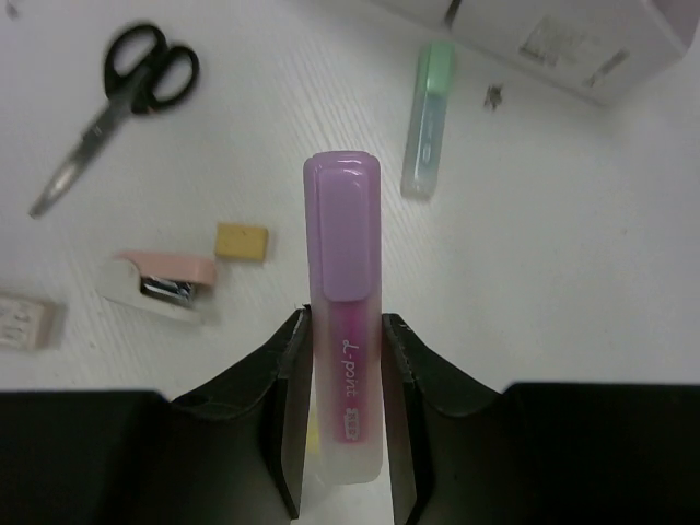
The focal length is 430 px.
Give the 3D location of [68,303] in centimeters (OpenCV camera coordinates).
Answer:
(-18.1, 2.8, 27.7)

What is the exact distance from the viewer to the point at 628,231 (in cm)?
31.7

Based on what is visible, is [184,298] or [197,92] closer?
[184,298]

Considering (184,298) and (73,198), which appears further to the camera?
(73,198)

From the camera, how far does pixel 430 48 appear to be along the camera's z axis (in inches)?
12.24

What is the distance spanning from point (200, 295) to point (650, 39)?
32.6 centimetres

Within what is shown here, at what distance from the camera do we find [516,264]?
1.004ft

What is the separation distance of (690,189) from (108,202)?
427mm

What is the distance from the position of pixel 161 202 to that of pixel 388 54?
0.654 ft

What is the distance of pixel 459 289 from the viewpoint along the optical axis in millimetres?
300

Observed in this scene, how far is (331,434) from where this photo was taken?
5.67 inches

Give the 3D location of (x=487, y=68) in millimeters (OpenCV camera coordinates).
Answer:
(108, -148, 329)

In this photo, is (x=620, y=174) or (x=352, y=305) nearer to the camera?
(x=352, y=305)

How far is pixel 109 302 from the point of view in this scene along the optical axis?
28.0 centimetres

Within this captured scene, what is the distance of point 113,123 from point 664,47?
14.23 inches

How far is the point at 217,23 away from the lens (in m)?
0.316

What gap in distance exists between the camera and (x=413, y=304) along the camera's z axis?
29.5cm

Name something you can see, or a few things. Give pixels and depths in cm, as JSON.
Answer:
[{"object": "table", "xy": [547, 252], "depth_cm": 30.9}, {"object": "pink stapler", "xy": [159, 287], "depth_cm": 26.3}, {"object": "yellow eraser", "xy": [241, 242], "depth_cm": 28.1}, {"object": "white eraser", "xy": [24, 323], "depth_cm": 26.0}, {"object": "organizer", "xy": [569, 33], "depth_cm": 28.1}, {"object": "black-handled scissors", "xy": [120, 98], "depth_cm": 29.7}]
